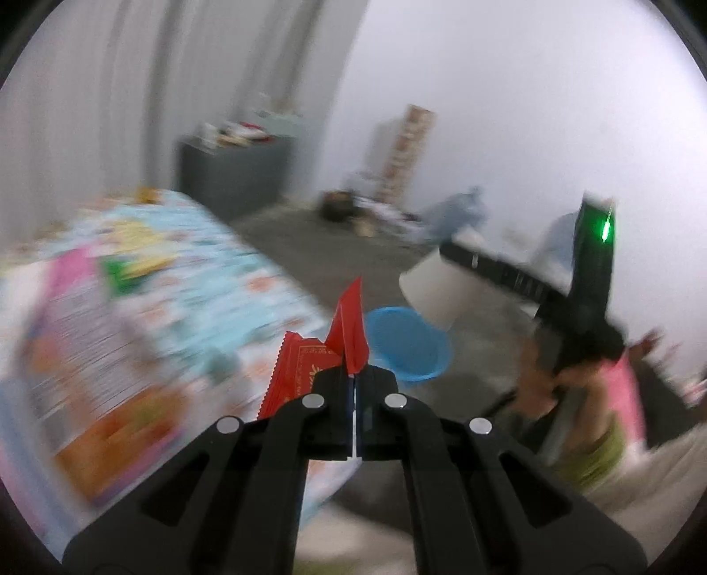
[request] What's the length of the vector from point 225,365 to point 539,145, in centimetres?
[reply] 182.2 centimetres
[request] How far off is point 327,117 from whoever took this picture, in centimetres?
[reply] 127.1 centimetres
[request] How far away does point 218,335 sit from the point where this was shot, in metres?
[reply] 0.246 metres
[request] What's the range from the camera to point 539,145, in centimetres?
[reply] 119.7 centimetres
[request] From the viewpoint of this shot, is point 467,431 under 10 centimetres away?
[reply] Yep
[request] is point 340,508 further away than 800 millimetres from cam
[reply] Nope
